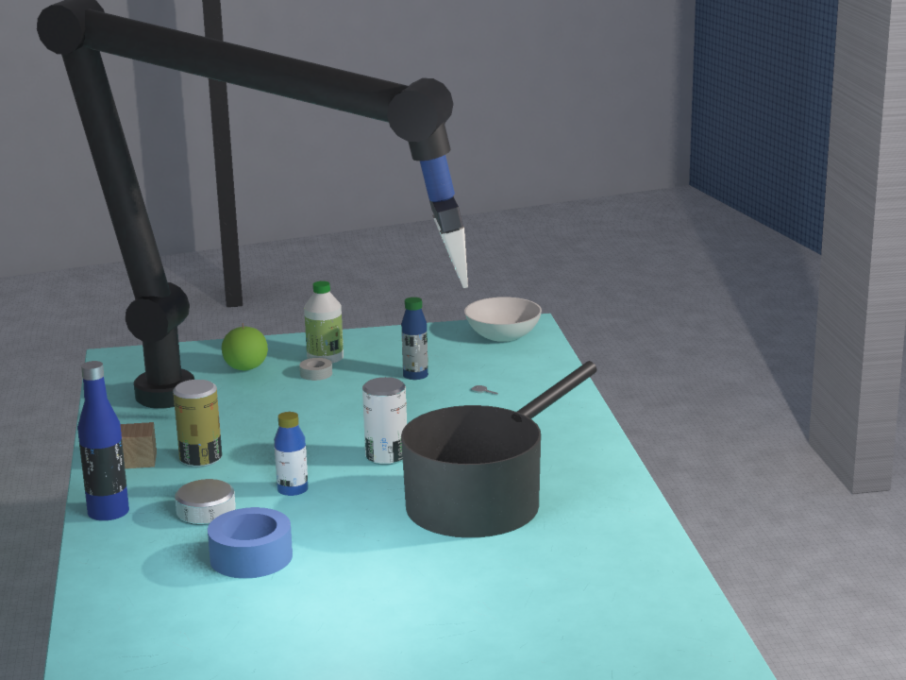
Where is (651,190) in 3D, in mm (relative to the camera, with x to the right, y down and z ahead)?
(761, -573, 6181)

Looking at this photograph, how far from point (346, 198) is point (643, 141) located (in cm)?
117.9

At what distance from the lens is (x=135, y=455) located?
2474 millimetres

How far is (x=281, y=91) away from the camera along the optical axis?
2.428 m

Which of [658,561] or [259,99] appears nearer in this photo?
[658,561]

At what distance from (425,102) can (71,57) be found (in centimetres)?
58.8

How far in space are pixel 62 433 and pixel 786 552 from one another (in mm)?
1896

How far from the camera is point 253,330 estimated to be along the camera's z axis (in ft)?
9.242

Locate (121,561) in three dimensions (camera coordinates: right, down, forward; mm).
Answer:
(-455, 304, 2214)

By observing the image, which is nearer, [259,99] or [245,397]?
[245,397]

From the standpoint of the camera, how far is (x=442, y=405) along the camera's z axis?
2.677 m

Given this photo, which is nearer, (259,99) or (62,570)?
(62,570)

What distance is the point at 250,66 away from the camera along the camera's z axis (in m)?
2.427

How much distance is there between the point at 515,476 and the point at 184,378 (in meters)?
0.731

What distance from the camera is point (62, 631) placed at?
205.1 cm

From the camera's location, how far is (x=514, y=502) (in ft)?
7.401

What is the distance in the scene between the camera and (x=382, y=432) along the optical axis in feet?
8.035

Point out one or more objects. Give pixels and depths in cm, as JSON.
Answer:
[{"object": "bottle", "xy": [290, 455], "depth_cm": 236.2}]
